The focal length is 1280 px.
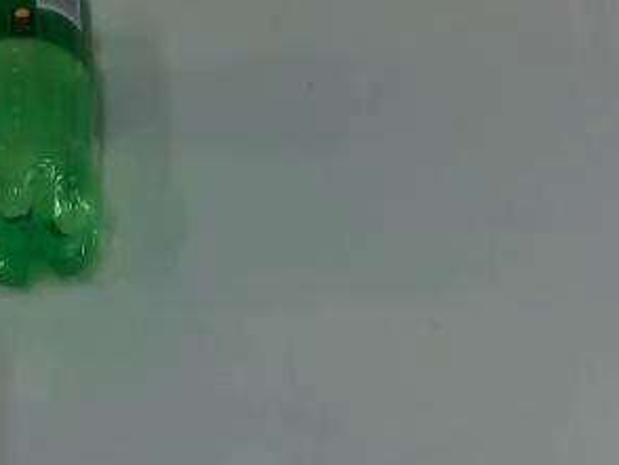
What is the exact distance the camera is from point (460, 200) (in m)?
0.577

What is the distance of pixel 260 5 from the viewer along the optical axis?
689 mm

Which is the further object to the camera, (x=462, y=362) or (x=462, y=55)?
(x=462, y=55)

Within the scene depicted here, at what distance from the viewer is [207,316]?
0.532m

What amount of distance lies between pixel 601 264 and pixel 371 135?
12.9cm

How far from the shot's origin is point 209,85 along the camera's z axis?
25.34 inches

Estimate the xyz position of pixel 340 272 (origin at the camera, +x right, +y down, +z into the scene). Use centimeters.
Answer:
(1.3, 1.7, 54.8)

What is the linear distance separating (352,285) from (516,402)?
9.1 cm

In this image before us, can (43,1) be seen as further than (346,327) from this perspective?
Yes

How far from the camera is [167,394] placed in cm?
50.4

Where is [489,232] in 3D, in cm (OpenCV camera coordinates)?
(7.9, 0.0, 56.3)

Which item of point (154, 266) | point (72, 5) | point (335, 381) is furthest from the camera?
point (72, 5)

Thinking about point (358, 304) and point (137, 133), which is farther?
point (137, 133)

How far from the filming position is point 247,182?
0.591 meters

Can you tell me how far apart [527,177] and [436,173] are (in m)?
0.041

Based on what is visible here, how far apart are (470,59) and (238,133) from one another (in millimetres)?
124

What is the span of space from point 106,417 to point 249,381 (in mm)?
58

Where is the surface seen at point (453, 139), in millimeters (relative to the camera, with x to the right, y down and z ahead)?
(67, -43, 608)

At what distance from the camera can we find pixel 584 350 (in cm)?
51.2

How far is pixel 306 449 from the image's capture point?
0.482 metres

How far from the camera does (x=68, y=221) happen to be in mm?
527

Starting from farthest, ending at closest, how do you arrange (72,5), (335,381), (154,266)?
(72,5) → (154,266) → (335,381)

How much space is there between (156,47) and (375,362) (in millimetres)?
236
